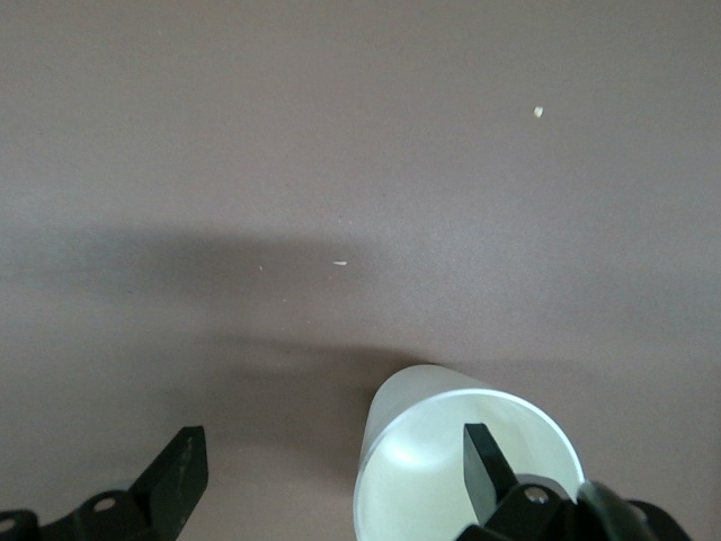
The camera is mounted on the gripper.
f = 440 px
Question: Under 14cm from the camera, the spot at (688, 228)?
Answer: No.

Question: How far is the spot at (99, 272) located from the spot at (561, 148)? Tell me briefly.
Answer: ~24cm

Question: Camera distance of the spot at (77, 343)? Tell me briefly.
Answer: Close to 21cm.

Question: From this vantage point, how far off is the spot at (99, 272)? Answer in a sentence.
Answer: I'd say 21cm.

